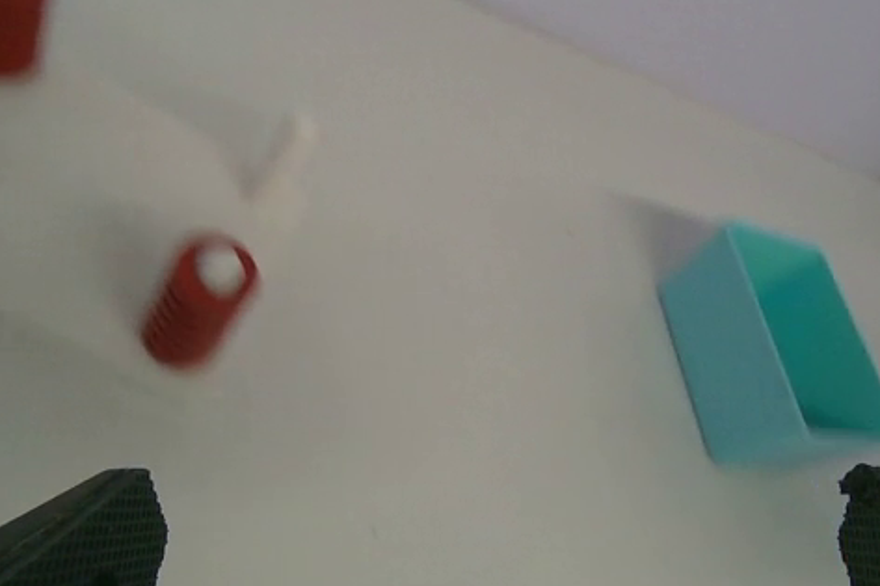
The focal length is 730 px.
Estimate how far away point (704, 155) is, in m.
0.647
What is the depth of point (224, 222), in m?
0.325
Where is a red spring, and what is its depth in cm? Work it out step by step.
Position in the image: (213, 281)
Endpoints: (165, 281), (231, 323)
Apparent span = sqrt((231 - 165)^2 + (323 - 281)^2) = 78 px
Real span ≈ 2.6 cm
Distance from the camera = focal length * real span / apparent span = 730 * 2.6 / 78 = 24.3 cm
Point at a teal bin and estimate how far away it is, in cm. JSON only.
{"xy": [782, 380], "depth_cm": 40.0}
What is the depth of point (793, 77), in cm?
68.4
